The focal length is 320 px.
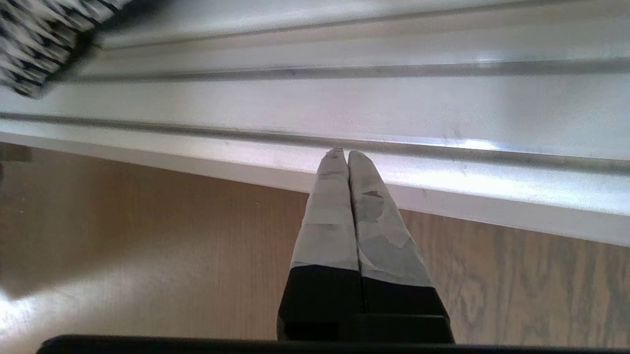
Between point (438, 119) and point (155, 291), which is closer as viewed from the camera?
point (438, 119)

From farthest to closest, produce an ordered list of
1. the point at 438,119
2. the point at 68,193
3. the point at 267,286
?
the point at 68,193
the point at 267,286
the point at 438,119

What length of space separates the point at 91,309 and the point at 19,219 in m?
0.23

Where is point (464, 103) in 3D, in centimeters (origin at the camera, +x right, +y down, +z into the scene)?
(8.2, -4.1, 17.5)

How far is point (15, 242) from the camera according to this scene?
0.56 m

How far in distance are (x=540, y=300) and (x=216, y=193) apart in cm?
29.3

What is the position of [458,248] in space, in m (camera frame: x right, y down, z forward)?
(0.104, 0.052, 0.233)

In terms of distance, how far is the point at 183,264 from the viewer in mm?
367

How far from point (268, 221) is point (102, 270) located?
302 mm

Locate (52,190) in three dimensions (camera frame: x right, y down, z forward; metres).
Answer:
(-0.414, 0.020, 0.492)

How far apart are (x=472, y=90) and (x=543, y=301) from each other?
15.2cm

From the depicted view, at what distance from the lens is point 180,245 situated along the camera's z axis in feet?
1.21

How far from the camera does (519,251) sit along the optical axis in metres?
0.21

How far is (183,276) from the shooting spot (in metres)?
0.37

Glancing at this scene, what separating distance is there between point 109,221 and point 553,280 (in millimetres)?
491

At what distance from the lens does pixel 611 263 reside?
194 mm

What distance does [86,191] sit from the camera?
44.9cm

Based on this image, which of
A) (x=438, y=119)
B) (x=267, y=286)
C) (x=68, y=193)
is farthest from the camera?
(x=68, y=193)

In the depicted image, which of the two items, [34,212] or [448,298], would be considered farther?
[34,212]

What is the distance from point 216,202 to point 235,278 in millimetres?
82

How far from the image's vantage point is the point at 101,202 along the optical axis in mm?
434

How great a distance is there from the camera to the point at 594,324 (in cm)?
19.9

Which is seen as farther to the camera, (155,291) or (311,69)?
(155,291)
